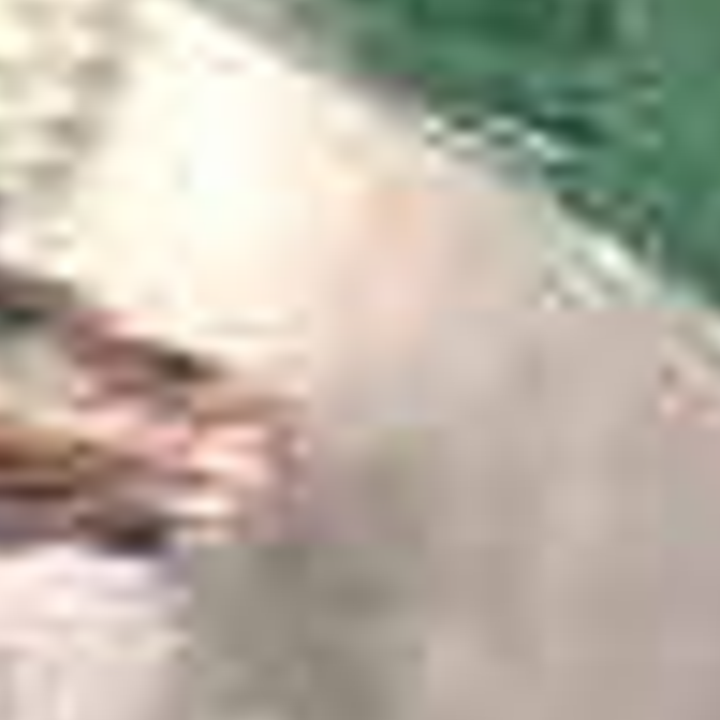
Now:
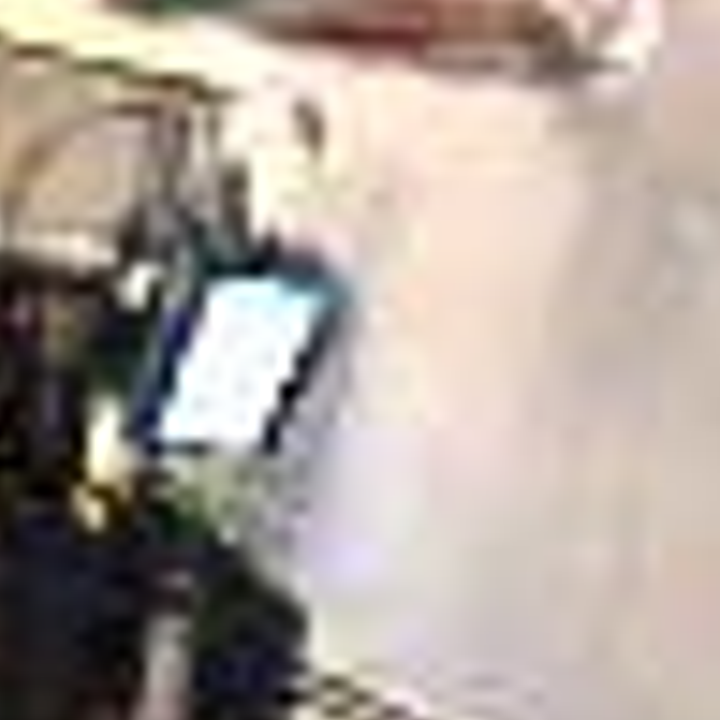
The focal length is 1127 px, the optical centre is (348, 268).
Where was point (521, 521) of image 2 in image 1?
out of view
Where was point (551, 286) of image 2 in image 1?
out of view
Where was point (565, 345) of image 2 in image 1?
out of view
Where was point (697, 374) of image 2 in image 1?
out of view
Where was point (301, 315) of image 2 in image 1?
out of view
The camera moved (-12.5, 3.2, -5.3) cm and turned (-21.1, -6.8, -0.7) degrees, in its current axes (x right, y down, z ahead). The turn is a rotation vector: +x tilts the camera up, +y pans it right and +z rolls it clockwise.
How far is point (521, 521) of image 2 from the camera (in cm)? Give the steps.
Same point in image 1: out of view, so can't triangulate
Depth by eye ≈ 51.1 cm
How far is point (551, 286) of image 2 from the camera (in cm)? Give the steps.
Same point in image 1: out of view, so can't triangulate
Depth by eye ≈ 52.5 cm
